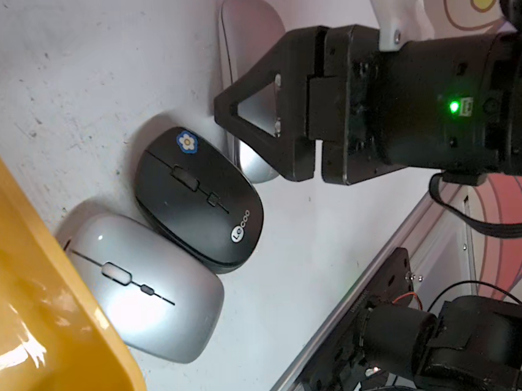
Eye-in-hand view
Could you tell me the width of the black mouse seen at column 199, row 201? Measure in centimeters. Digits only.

5

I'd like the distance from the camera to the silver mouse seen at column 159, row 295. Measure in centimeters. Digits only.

22

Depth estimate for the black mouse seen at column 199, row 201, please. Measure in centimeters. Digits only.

23

